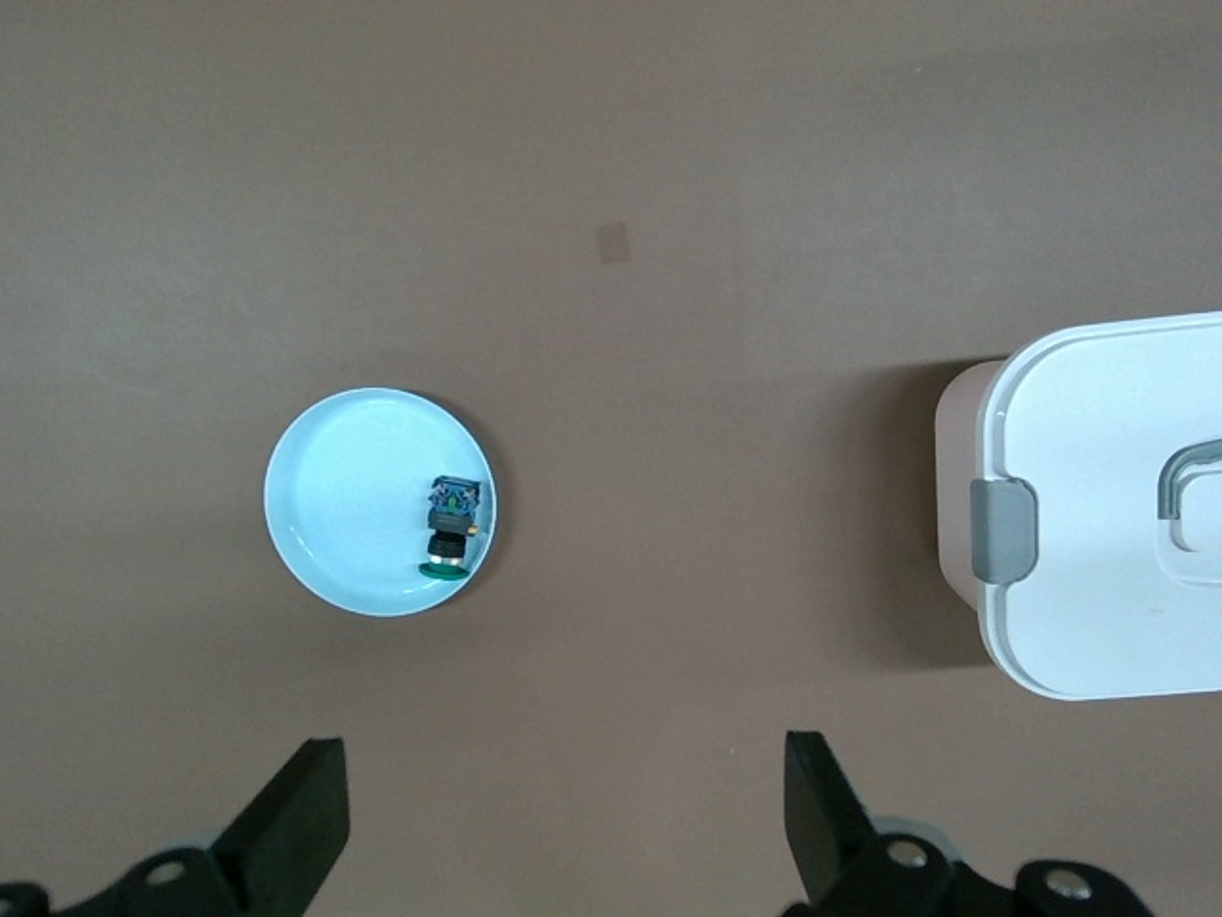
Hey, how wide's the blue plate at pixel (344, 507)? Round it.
7 inches
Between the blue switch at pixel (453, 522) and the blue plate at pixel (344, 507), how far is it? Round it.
4 inches
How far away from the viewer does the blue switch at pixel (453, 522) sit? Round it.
23 inches
